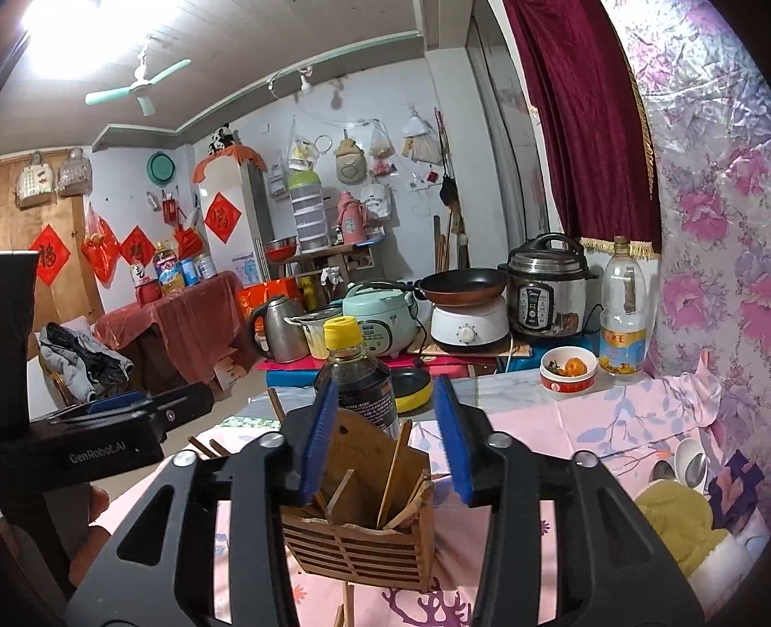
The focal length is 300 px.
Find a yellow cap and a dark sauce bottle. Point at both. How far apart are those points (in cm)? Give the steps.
Yellow cap: pixel (341, 332), depth ≈ 25.8 cm
Dark sauce bottle: pixel (362, 377), depth ≈ 25.3 cm
Difference in the image plane ≈ 4.4 cm
Depth difference = 25.8 − 25.3 = 0.5 cm
Total distance = √(difference in the image plane² + depth difference²) = √(4.4² + 0.5²) = 4.4 cm
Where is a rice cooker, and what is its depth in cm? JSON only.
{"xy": [547, 279], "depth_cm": 67.5}
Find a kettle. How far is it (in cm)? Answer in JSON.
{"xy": [287, 345], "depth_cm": 96.6}
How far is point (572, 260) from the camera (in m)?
0.673
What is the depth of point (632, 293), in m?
0.446
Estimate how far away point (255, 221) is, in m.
2.188
